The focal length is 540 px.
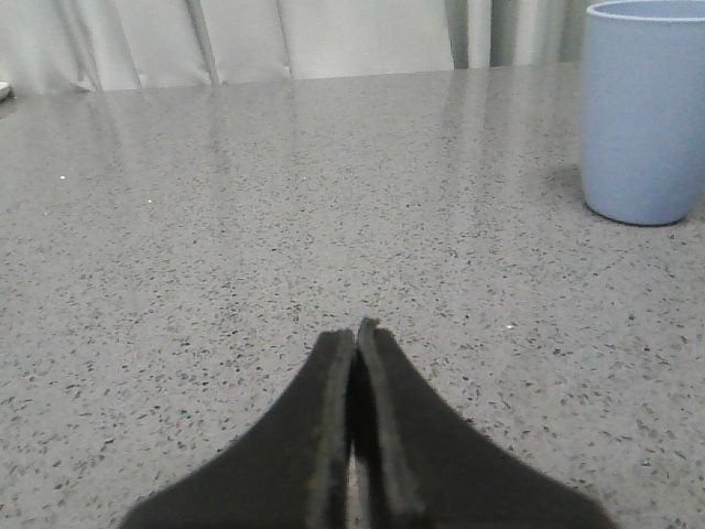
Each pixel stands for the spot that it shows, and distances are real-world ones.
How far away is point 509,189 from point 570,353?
0.15 m

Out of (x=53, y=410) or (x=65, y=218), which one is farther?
(x=65, y=218)

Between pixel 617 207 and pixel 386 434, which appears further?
pixel 617 207

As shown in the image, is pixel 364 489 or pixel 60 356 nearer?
pixel 364 489

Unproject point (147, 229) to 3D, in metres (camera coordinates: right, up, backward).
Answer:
(-0.124, 0.006, -0.325)

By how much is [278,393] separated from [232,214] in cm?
16.3

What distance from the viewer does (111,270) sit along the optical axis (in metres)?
0.28

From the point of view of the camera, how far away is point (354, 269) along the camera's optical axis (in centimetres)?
27.1

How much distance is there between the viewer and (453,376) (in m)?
0.20

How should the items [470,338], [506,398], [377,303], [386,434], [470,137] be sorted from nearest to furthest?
[386,434], [506,398], [470,338], [377,303], [470,137]

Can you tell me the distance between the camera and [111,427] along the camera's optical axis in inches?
7.49

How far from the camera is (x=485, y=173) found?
1.209 feet

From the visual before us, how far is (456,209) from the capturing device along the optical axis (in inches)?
12.70

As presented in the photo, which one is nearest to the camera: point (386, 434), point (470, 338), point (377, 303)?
point (386, 434)

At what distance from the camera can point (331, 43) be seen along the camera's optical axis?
0.64 meters

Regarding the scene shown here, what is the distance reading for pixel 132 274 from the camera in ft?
0.92

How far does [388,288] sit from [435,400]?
0.17 metres

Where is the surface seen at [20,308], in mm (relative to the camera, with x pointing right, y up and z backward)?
(-159, -32, -260)

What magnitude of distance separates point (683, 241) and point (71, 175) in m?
0.41

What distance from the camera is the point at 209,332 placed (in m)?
0.23

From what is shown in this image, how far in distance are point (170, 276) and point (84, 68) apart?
0.49 m

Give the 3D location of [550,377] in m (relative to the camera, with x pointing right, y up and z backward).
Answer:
(0.072, -0.050, -0.198)
